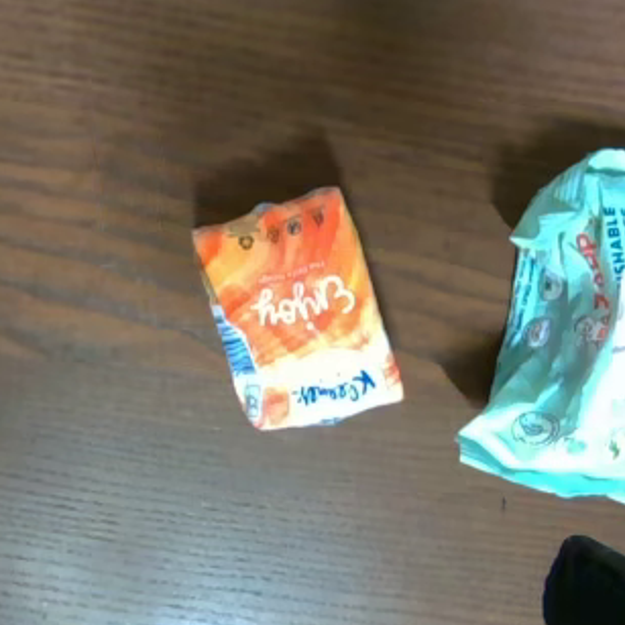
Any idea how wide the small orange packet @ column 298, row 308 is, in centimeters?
5.1
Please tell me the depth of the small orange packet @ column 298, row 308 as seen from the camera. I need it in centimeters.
20.7
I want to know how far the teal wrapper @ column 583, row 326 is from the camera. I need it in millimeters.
208
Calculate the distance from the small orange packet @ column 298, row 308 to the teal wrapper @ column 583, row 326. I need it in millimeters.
90
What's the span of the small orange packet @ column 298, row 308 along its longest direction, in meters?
0.073
